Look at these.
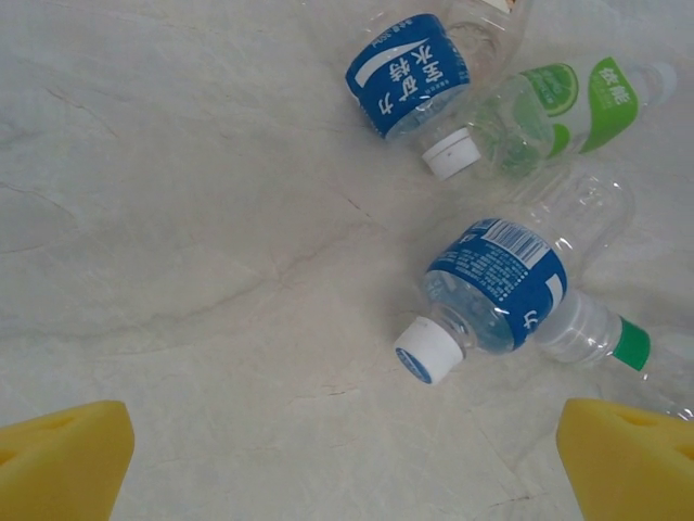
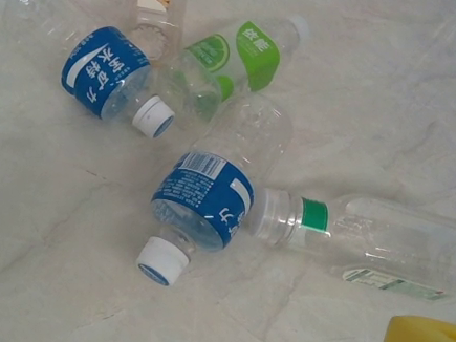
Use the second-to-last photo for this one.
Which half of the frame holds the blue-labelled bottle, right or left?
right
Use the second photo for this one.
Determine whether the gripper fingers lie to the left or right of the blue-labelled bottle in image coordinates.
right
